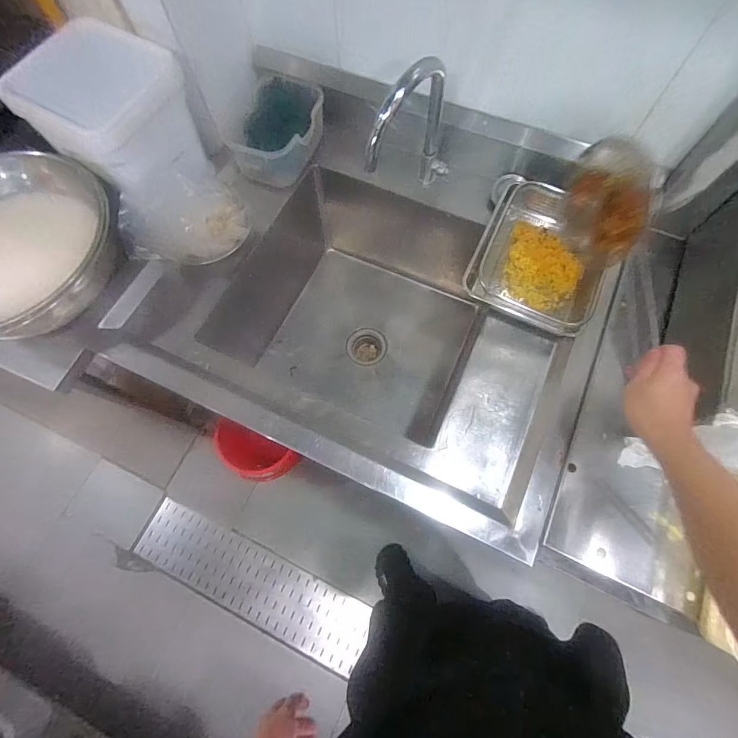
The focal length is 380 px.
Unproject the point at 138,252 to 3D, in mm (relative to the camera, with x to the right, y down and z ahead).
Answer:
(-446, -225, 740)

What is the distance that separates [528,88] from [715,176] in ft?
1.18

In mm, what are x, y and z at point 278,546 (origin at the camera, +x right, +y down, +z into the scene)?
(-319, 631, 1353)

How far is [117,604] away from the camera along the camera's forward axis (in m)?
1.32

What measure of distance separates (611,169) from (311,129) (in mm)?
600

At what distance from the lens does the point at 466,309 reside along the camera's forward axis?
3.557 ft

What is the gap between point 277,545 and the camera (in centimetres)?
135.6

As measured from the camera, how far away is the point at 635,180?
629 mm

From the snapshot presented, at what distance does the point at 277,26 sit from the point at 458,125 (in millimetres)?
416

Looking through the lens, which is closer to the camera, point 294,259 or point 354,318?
point 294,259

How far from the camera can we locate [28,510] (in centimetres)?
150.5

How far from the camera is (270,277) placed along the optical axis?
905 millimetres

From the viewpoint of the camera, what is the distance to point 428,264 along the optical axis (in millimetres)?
1064

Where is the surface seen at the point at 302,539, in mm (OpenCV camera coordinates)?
(-238, 606, 1358)

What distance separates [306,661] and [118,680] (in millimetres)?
623

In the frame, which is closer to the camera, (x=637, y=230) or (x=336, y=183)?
(x=637, y=230)

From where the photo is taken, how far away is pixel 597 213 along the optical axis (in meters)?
0.70

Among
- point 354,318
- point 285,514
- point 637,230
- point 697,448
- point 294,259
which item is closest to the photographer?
point 697,448

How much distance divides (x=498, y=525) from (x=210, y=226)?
77.5 centimetres

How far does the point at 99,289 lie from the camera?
0.72 meters

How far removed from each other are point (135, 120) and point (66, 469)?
4.855 ft

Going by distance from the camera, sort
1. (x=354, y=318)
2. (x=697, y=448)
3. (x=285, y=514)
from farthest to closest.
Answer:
(x=285, y=514) → (x=354, y=318) → (x=697, y=448)
